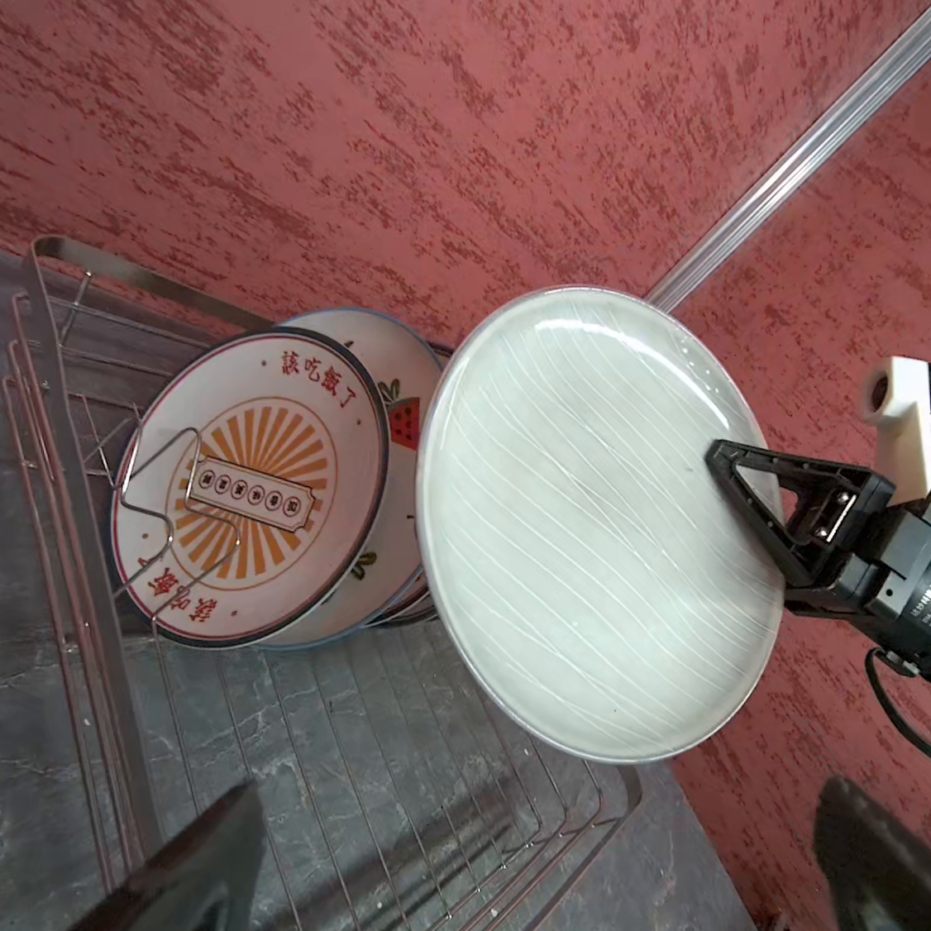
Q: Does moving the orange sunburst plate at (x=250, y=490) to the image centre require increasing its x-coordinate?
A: yes
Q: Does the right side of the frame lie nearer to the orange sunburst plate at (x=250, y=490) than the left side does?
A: no
